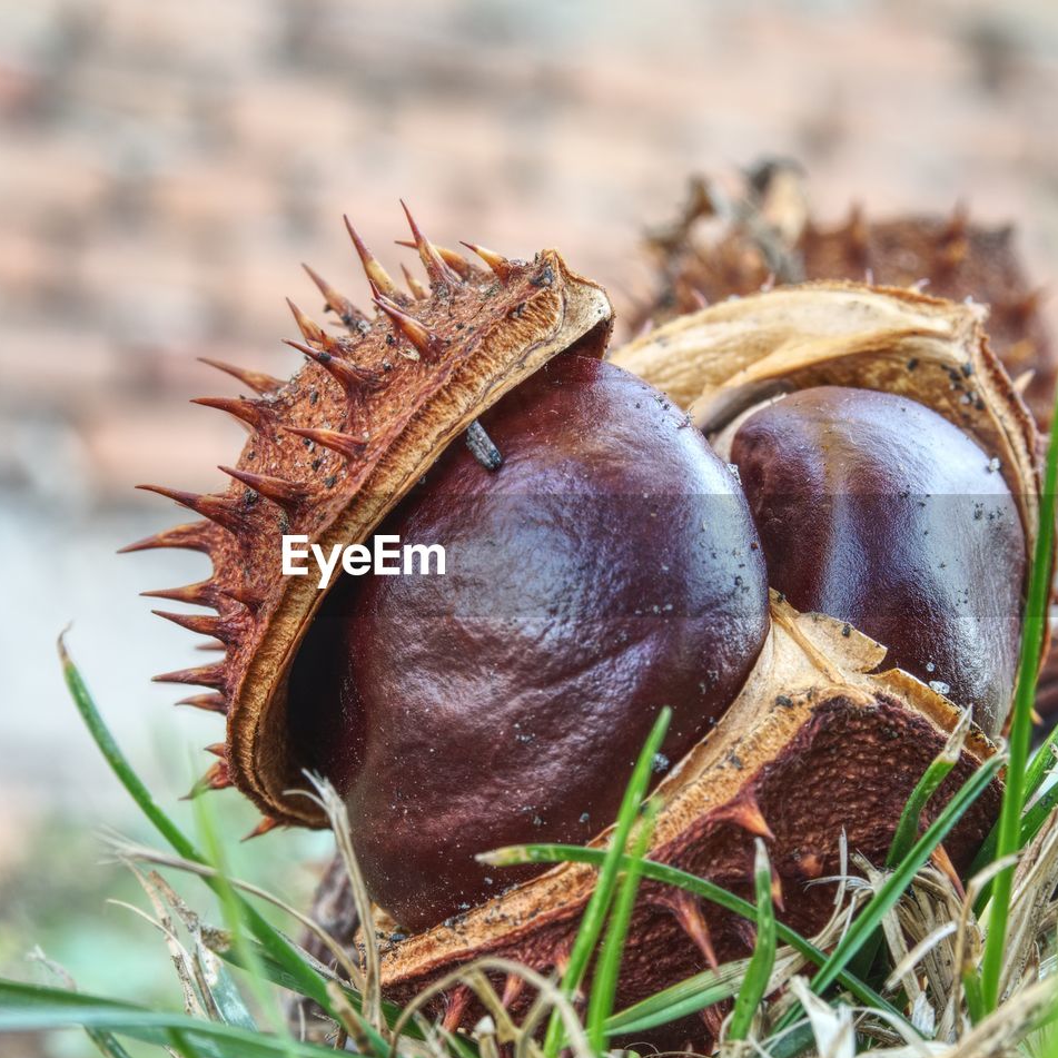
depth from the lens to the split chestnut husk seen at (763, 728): 13 cm
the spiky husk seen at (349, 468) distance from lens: 13 cm
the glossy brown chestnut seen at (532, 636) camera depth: 13 cm
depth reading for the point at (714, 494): 13 cm
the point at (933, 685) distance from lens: 13 cm
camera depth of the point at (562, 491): 13 cm
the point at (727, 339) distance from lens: 16 cm
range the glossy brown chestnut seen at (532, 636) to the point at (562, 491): 1 cm
